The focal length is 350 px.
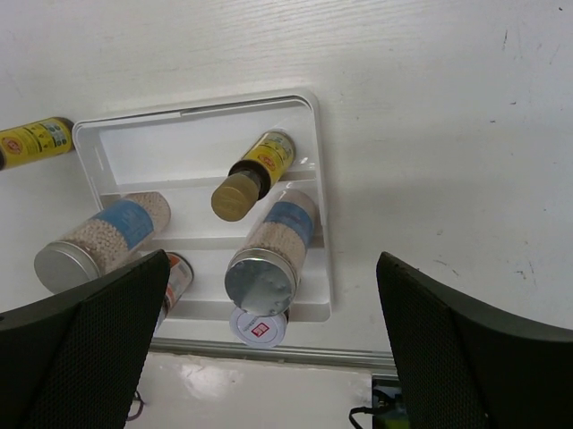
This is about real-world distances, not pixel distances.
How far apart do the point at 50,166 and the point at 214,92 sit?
0.855 feet

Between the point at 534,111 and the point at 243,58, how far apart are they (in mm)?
284

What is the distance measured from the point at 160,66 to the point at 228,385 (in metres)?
0.477

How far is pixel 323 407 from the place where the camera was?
541 mm

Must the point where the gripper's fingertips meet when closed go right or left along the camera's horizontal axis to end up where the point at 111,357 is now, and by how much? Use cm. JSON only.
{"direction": "left", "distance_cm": 4.5}

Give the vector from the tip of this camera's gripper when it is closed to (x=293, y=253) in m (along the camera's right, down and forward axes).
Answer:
(0.012, 0.012, 0.147)

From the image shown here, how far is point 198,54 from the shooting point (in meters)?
0.364

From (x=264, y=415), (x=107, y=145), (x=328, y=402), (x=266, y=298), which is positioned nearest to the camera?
(x=266, y=298)

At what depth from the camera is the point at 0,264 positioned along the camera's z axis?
567 millimetres

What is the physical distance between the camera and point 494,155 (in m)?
0.345

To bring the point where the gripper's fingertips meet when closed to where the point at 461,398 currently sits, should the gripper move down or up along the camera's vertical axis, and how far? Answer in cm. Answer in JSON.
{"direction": "down", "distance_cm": 2.3}

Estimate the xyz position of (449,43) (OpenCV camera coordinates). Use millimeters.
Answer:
(147, -160, 314)

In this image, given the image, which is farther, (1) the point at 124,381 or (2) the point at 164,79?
(2) the point at 164,79

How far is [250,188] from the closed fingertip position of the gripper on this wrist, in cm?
11.6

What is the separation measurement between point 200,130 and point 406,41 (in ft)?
0.747

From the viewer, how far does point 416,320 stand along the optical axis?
0.103m

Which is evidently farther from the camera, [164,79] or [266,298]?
[164,79]

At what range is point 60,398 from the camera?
8.0 cm

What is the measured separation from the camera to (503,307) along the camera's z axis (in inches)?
16.16

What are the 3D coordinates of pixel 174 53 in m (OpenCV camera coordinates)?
(-0.119, -0.177, 0.368)

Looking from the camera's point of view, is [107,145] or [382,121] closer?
[382,121]

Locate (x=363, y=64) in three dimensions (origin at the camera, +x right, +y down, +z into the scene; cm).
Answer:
(7.3, -15.0, 33.6)

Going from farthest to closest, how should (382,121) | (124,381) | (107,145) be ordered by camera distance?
(107,145), (382,121), (124,381)

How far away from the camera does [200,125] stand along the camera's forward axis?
0.389 m

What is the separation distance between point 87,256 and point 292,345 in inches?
12.09

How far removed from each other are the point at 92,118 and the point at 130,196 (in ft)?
0.353

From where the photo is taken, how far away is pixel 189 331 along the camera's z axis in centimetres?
54.0
